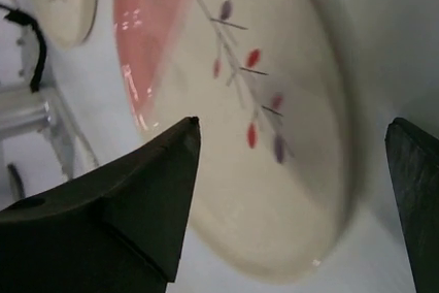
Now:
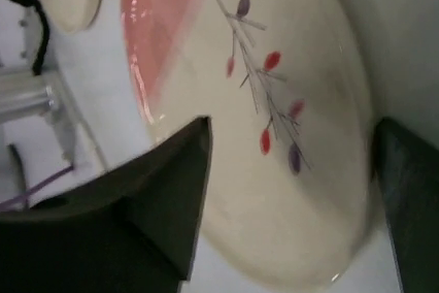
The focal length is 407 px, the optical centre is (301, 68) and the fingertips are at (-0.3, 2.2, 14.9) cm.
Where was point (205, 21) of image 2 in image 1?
[192, 27]
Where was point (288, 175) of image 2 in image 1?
[272, 165]
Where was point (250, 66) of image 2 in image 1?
[235, 65]
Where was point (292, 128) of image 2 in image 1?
[276, 120]
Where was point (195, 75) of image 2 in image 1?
[184, 79]
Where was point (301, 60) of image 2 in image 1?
[280, 56]
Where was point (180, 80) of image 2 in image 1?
[171, 86]
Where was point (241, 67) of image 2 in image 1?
[227, 67]
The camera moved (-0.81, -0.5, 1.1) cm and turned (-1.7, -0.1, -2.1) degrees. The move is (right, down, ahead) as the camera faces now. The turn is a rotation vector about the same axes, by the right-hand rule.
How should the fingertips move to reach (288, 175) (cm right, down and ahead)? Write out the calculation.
In image 1: (272, 165)
Lens distortion: too large to triangulate
Depth: about 18.1 cm
Right of the camera = (x - centre x) * depth / focal length = (288 - 301) * 18.1 / 407 = -0.6 cm
Down from the camera = (y - centre y) * depth / focal length = (175 - 68) * 18.1 / 407 = 4.8 cm
Offset = (right, down, depth) - fingertips = (-0.6, 4.8, 18.1) - (-0.3, 2.2, 14.9) = (-0.3, 2.6, 3.2) cm
Would closing now pinch that exact spot? no
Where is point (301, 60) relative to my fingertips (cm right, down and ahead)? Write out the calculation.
In image 1: (280, 56)
Lens distortion: small
Corrected for the turn = (280, 56) rotated by (1.7, 0.1, 2.1) degrees = (281, 43)
Disparity in x = 281 - 301 = -20 px
Pixels from centre = 281 - 301 = -20 px
Depth = (focal length * move right - pixels from centre * move ahead) / disparity = (407 * (-0.81) - (-20) * 1.1) / (-20) = (-329.67 - (-22)) / (-20) = -307.67 / (-20) = 15.4 cm
Right of the camera = (x - centre x) * depth / focal length = (301 - 301) * 15.4 / 407 = 0.0 cm
Down from the camera = (y - centre y) * depth / focal length = (60 - 68) * 15.4 / 407 = -0.3 cm
Offset = (right, down, depth) - fingertips = (0.0, -0.3, 15.4) - (-0.3, 2.2, 14.9) = (0.3, -2.5, 0.5) cm
Would closing now pinch that exact spot? no
